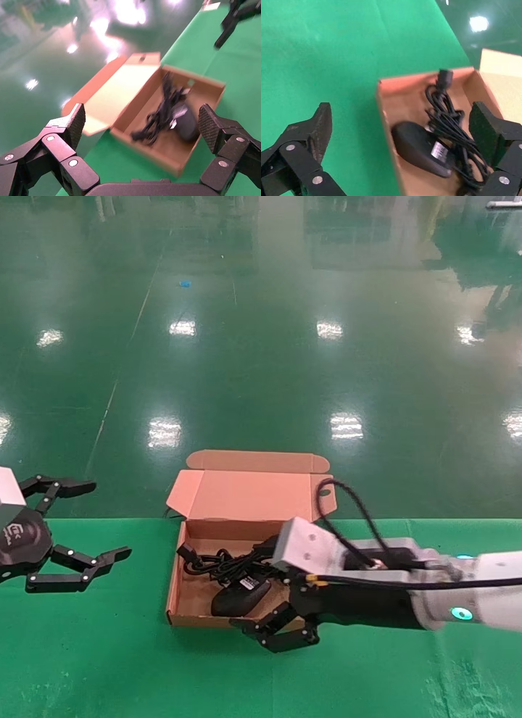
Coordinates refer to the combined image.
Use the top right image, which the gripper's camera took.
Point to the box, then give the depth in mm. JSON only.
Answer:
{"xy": [386, 113], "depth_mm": 371}

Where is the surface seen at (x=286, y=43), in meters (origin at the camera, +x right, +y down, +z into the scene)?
(-0.191, -0.099, 0.418)

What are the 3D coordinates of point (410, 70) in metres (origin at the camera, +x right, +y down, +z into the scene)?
(0.034, -0.051, 0.432)

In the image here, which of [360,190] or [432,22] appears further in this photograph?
[432,22]

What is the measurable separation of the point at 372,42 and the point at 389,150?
21.7cm

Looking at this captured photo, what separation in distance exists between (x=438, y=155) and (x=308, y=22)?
34.9 centimetres

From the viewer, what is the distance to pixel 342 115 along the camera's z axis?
1.194 ft

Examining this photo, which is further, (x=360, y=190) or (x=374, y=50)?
(x=374, y=50)

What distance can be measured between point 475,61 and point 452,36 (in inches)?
2.97

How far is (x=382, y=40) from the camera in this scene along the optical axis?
0.459 m

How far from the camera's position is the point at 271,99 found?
358 mm

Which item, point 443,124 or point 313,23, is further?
point 313,23

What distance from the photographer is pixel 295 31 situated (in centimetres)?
43.6

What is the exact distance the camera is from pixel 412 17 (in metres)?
0.507

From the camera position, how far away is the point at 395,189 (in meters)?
0.320

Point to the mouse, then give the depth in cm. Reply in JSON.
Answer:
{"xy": [418, 148], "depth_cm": 32.0}

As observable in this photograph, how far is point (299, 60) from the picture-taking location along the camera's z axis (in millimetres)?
404

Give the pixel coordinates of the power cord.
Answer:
(450, 124)

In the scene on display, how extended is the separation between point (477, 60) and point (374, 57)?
208 mm

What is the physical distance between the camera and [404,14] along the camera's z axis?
50.9 centimetres
